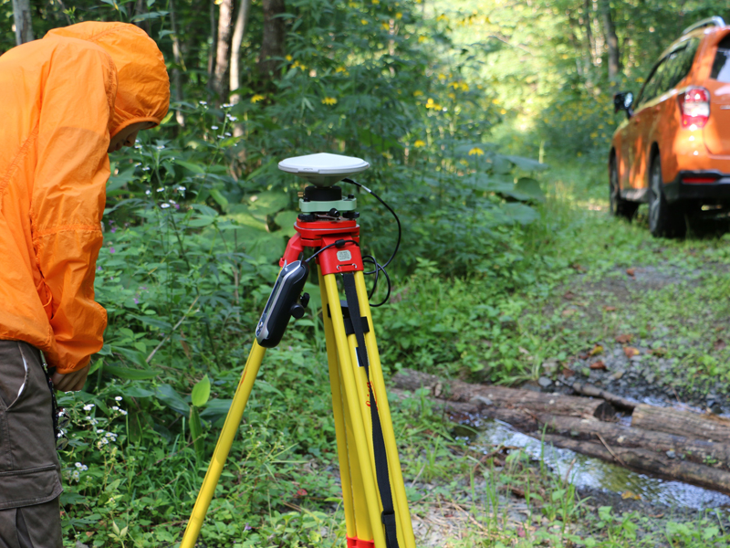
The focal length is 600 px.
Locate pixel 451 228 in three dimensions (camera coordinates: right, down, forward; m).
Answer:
(0.75, -0.39, 5.24)

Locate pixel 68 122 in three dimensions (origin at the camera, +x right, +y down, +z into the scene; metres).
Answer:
(-0.65, -0.33, 1.33)

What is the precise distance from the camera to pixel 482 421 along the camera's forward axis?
3.47 m

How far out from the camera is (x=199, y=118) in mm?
5017

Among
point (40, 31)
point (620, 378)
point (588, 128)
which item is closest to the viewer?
point (620, 378)

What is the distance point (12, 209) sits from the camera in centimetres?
131

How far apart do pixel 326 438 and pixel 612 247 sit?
4.02 metres

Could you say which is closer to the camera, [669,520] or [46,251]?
[46,251]

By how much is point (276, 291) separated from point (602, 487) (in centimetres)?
209

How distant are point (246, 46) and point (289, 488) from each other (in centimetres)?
774

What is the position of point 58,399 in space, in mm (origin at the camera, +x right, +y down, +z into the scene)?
(-1064, 436, 2097)

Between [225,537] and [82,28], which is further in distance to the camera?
[225,537]

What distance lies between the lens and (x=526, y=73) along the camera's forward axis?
19.4 meters

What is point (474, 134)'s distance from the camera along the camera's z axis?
223 inches

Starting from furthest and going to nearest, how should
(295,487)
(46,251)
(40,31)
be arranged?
(40,31) > (295,487) > (46,251)

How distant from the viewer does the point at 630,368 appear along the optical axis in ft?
12.8

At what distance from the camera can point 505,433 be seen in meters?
3.34

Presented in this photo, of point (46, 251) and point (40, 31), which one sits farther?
point (40, 31)

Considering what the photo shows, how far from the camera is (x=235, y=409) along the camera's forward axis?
5.42 ft

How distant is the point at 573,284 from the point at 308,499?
3.42 m

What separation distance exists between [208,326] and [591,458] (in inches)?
80.3

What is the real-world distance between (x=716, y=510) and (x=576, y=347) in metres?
1.71

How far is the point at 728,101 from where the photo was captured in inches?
195
